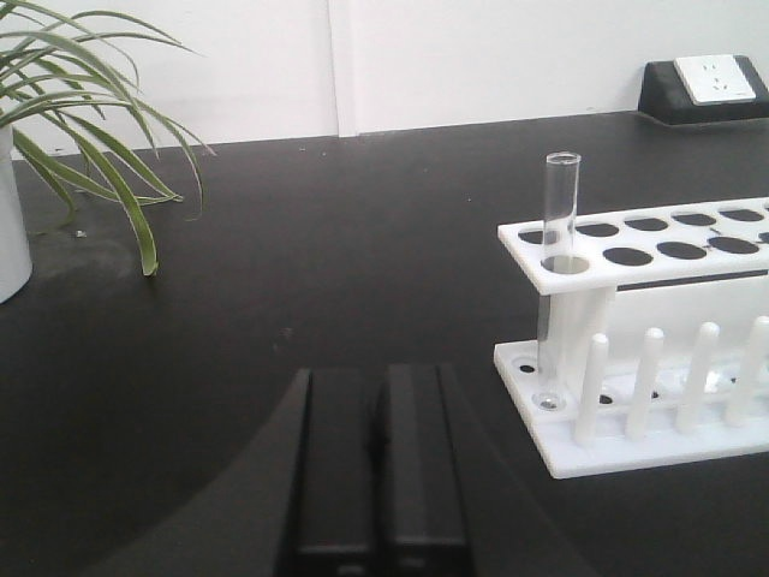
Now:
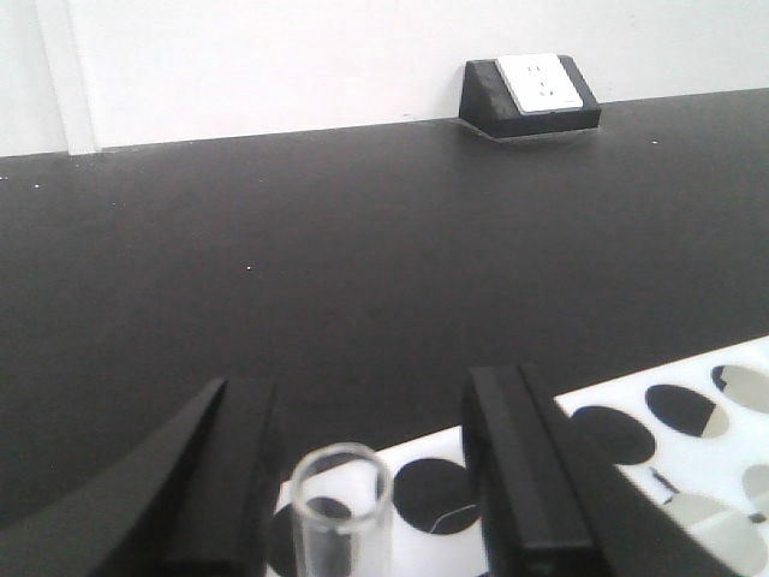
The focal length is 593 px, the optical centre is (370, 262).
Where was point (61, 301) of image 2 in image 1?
[356, 211]
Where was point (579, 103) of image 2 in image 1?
[752, 96]
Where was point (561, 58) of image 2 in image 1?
[738, 58]
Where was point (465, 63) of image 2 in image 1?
[646, 64]
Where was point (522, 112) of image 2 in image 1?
[695, 103]
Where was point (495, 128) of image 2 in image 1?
[669, 116]
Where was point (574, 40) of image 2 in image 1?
[747, 43]
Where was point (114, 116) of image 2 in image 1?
[370, 110]
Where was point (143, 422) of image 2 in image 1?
[416, 265]
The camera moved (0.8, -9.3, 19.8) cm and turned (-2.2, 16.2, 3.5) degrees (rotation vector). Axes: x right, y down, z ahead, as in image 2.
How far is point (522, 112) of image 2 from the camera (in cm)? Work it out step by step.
In image 1: (695, 103)
Lens distortion: small
Without the rotation = (695, 103) rotated by (2.2, -16.2, -3.5) degrees = (494, 83)
Parallax in y = 83 - 112 = -29 px
Pixels from centre = 83 - 262 = -179 px
Depth = (focal length × move down - pixels from centre × move ahead) / parallax = (593 × (-9.3) - (-179) × 19.8) / (-29) = (-5514.9 - (-3544.2)) / (-29) = -1970.7 / (-29) = 68.0 cm
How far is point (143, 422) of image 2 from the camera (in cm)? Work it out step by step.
In image 1: (416, 265)
Lens distortion: small
Without the rotation = (416, 265) rotated by (2.2, -16.2, -3.5) degrees = (246, 244)
Parallax in y = 244 - 422 = -178 px
Pixels from centre = 244 - 262 = -18 px
Depth = (focal length × move down - pixels from centre × move ahead) / parallax = (593 × (-9.3) - (-18) × 19.8) / (-178) = (-5514.9 - (-356.4)) / (-178) = -5158.5 / (-178) = 29.0 cm
